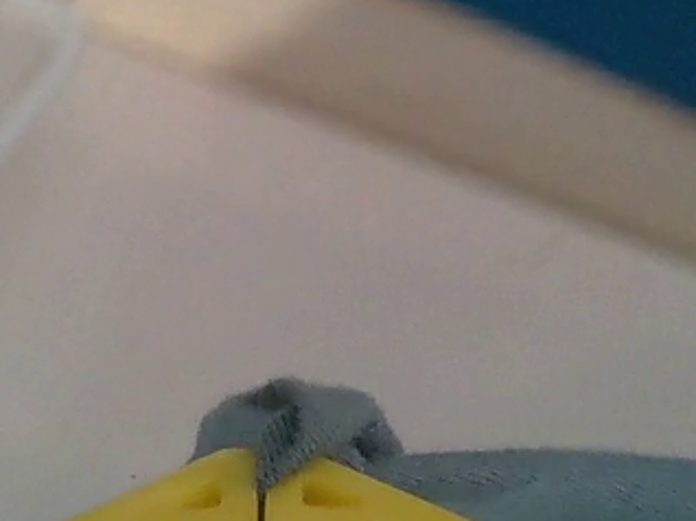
camera depth of point (226,79) (centimeters) = 57.1
camera depth of point (300,309) (centimeters) = 52.6
camera depth of point (213,272) (centimeters) = 50.5
camera depth of point (246,246) (centimeters) = 52.5
camera depth of point (602,298) (centimeters) = 66.9
camera depth of point (664,421) (centimeters) = 64.3
